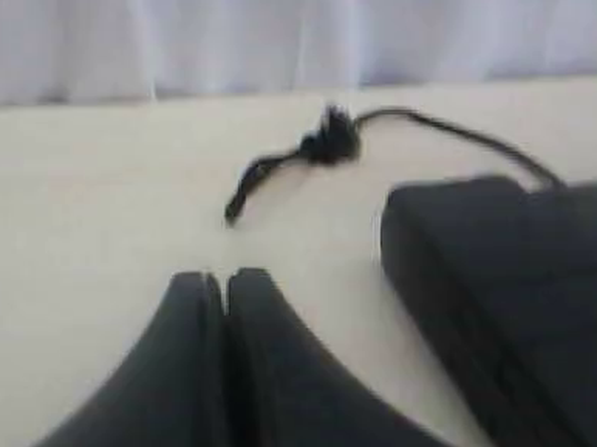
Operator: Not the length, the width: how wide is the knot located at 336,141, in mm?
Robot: 35 millimetres
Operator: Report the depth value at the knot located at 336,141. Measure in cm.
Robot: 59.3 centimetres
